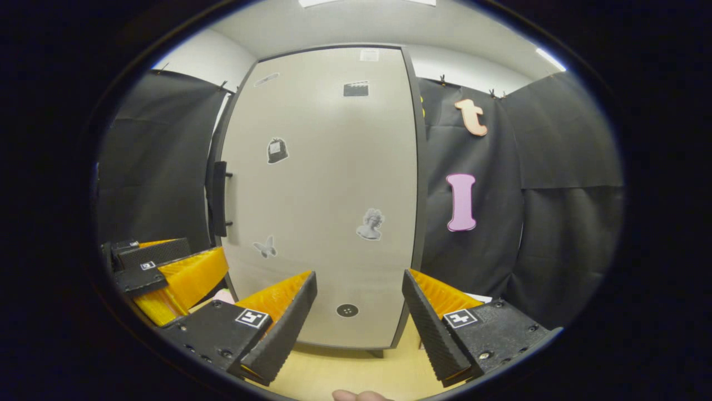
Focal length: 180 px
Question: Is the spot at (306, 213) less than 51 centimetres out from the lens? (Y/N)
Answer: Y

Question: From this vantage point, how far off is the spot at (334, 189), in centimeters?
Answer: Estimated at 21.6 centimetres.

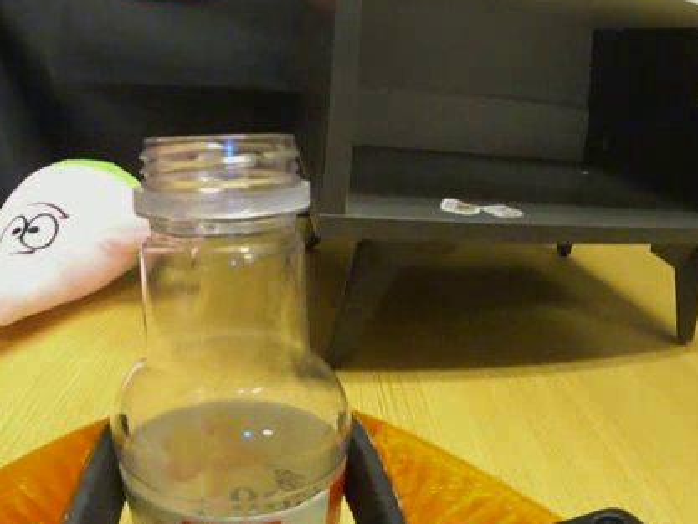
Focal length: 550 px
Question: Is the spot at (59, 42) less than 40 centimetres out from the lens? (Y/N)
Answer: N

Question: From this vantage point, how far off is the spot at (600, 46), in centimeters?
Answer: Estimated at 51.6 centimetres.

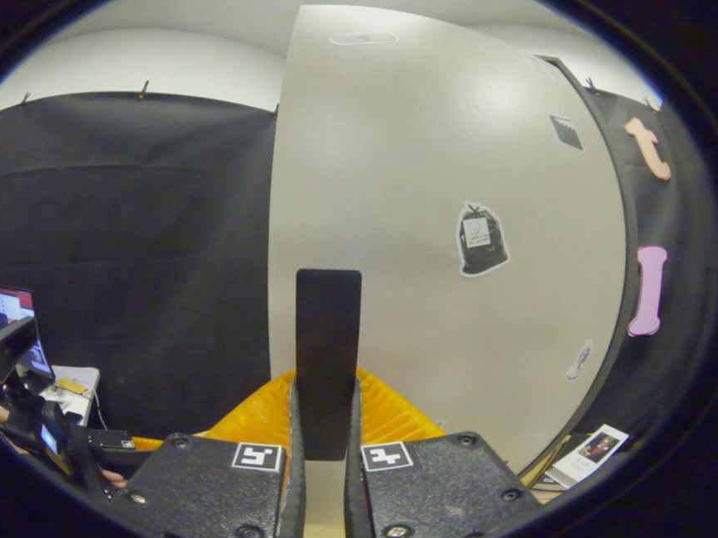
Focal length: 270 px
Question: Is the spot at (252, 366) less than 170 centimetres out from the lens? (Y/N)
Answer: Y

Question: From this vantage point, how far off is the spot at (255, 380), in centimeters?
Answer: Estimated at 91.0 centimetres.

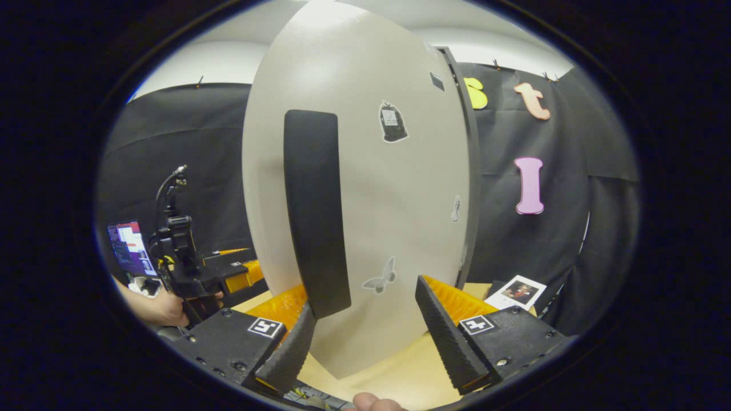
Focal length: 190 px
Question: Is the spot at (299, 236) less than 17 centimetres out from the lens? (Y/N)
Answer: Y

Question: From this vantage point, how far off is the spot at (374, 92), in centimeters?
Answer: Estimated at 13.4 centimetres.

